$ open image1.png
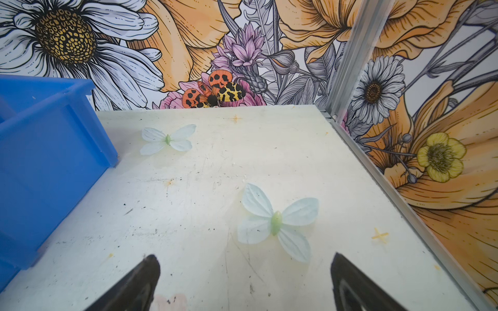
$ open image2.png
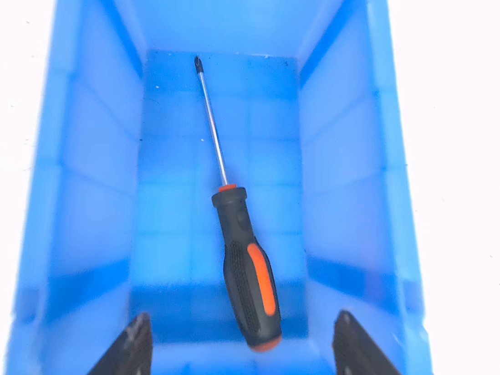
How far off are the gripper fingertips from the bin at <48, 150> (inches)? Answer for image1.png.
~9.5 in

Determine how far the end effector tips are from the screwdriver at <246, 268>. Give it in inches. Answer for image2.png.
~4.1 in

